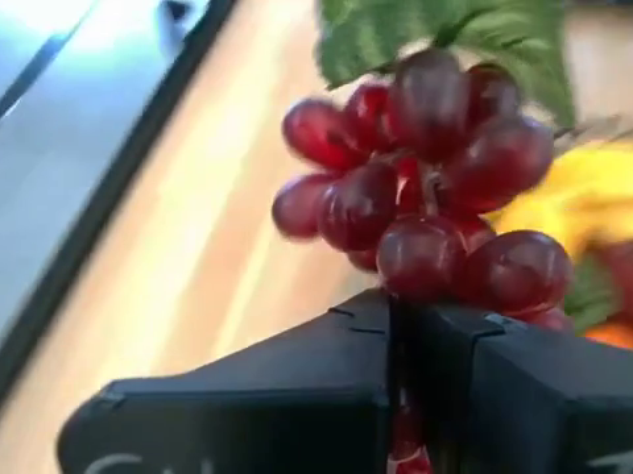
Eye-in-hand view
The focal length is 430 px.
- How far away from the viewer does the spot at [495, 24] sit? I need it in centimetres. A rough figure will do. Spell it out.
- Twelve centimetres
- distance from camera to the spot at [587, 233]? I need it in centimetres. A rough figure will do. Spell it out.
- Twenty-nine centimetres
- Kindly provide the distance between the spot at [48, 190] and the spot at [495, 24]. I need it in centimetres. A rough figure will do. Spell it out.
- One hundred sixty-five centimetres
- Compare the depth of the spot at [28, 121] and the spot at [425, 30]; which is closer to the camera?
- The spot at [425, 30]
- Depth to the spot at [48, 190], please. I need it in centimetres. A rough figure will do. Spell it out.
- One hundred forty-eight centimetres
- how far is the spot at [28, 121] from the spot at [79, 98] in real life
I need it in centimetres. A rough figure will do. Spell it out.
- Nineteen centimetres
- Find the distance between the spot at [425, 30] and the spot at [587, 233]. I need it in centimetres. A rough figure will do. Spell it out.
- Twenty-five centimetres
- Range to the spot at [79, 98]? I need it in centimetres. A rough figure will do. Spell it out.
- One hundred sixty-seven centimetres
